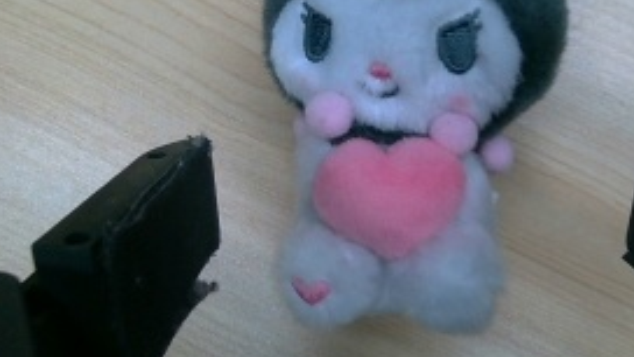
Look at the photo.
The pink heart seen at (388, 192) has a width of 2.8 cm.
As far as I can tell, the pink heart seen at (388, 192) is 10.2 cm from the camera.
